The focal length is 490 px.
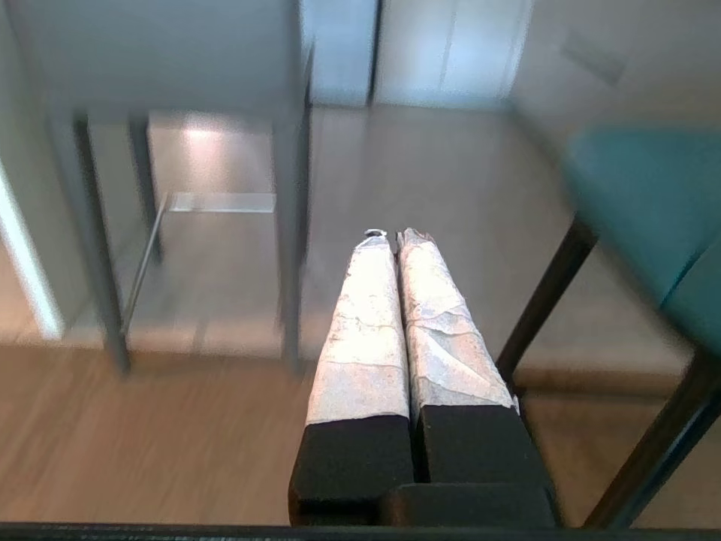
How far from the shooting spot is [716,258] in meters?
0.38

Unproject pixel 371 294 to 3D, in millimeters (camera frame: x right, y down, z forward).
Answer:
(2, 6, 113)

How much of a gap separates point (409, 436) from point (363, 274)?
0.162 ft

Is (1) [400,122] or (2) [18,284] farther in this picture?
(1) [400,122]

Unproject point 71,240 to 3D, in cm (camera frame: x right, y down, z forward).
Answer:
(-65.9, -6.7, 108.8)

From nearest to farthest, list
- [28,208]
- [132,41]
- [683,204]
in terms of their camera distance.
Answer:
1. [683,204]
2. [132,41]
3. [28,208]

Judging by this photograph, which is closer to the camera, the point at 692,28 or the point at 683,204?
the point at 683,204

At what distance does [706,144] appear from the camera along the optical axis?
0.57m

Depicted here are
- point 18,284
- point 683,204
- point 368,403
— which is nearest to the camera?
point 368,403

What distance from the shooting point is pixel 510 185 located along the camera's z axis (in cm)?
190.9

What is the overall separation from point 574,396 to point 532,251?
585 millimetres

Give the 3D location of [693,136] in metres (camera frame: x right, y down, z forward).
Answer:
(0.397, -0.159, 0.583)

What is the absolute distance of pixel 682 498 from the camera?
2.965ft

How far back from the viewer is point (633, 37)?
152.7 cm

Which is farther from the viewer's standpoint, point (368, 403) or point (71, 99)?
point (71, 99)

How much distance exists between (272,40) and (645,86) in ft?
4.19

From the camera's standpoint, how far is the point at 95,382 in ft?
3.25

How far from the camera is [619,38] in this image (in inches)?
63.41

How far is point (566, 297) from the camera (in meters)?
1.36

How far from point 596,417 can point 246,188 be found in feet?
4.16

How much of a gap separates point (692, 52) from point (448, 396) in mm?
1573

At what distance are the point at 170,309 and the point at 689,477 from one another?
117.3 cm

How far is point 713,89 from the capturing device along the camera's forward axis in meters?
1.19
